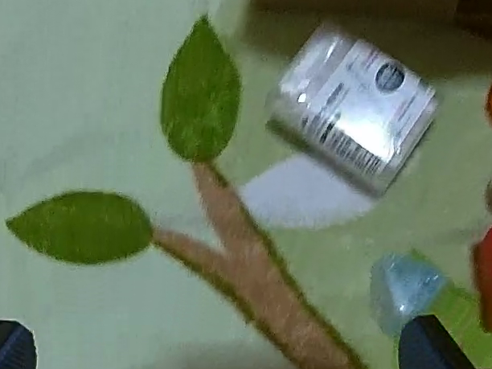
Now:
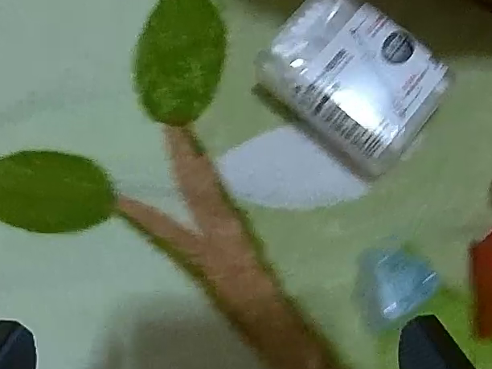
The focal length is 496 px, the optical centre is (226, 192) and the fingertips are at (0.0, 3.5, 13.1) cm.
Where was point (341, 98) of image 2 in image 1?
[344, 125]
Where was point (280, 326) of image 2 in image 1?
[305, 333]
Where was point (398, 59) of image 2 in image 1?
[390, 87]
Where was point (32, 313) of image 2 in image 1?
[79, 338]
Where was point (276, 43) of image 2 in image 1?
[284, 82]
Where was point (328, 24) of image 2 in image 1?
[327, 62]
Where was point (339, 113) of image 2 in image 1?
[343, 139]
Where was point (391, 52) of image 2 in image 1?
[384, 81]
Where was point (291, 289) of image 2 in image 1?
[312, 299]
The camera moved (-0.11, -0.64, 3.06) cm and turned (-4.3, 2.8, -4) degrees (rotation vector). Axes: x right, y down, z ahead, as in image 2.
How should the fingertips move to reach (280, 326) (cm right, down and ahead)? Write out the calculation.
In image 1: (305, 333)
Lens distortion: small
With the camera's turn undone = (305, 333) rotated by (4.3, -2.8, 4) degrees = (271, 297)
Disparity in y = 297 - 326 = -29 px
Pixels from centre = 297 - 192 = 105 px
Depth = (focal length * move down - pixels from centre * move ahead) / disparity = (496 * (-0.64) - 105 * 3.06) / (-29) = (-317.44 - 321.3) / (-29) = -638.74 / (-29) = 22.0 cm
Right of the camera ≈ 2.5 cm
Down from the camera ≈ 6.1 cm
From the fingertips = (right, down, depth) - fingertips = (2.5, 6.1, 22.0) - (0.0, 3.5, 13.1) = (2.5, 2.6, 8.9) cm
Between the fingers? no
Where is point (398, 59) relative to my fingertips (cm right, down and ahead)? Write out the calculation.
In image 1: (390, 87)
Lens distortion: significant, but it mostly cancels in the depth
With the camera's turn undone = (390, 87) rotated by (4.3, -2.8, 4) degrees = (374, 60)
Disparity in x = 374 - 398 = -24 px
Pixels from centre = 374 - 226 = 148 px
Depth = (focal length * move right - pixels from centre * move ahead) / disparity = (496 * (-0.11) - 148 * 3.06) / (-24) = (-54.56 - 452.88) / (-24) = -507.44 / (-24) = 21.1 cm
Right of the camera ≈ 7.9 cm
Down from the camera ≈ -6.1 cm
From the fingertips = (right, down, depth) - fingertips = (7.9, -6.1, 21.1) - (0.0, 3.5, 13.1) = (7.9, -9.6, 8.0) cm
Between the fingers? no
